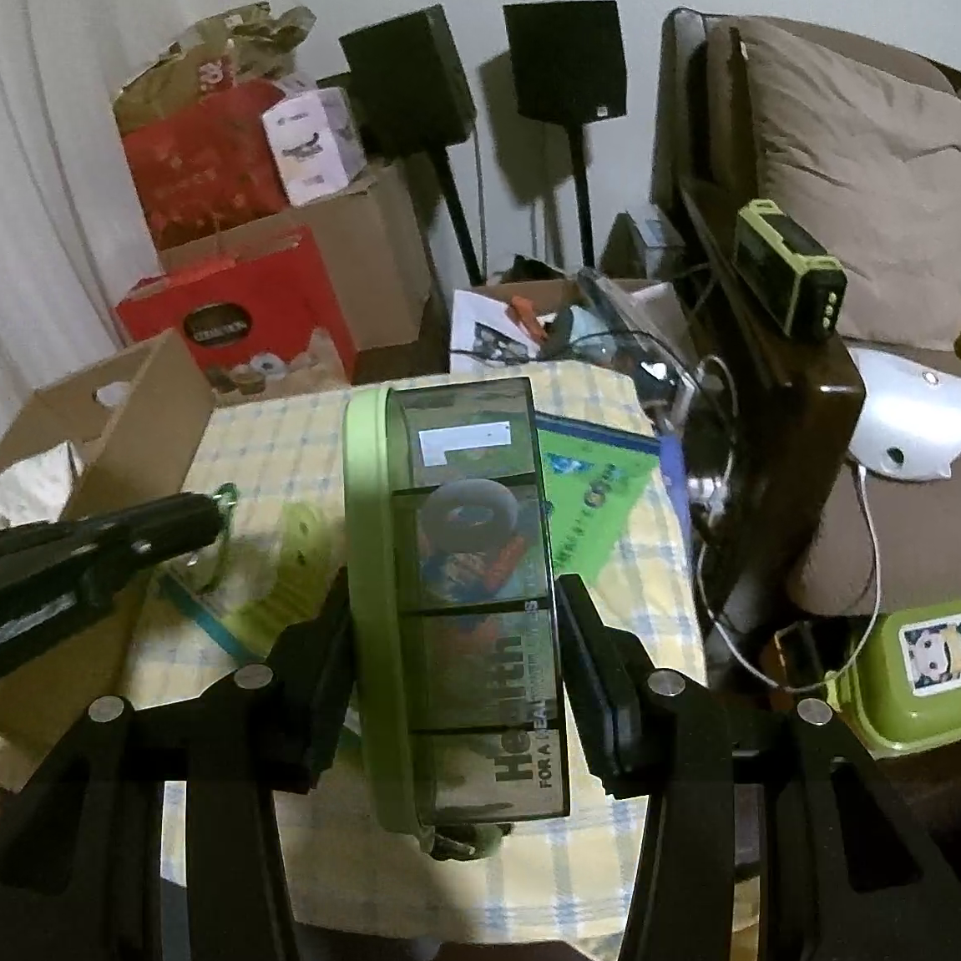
What's the depth to the green radio at [798, 283]?

36.7 cm

Using depth, how far is the green radio at [798, 283] from the green lunch box at [460, 686]?

45.2 cm

Work out how far the green lunch box at [460, 686] is from the camera's viewpoint.

9.1 cm

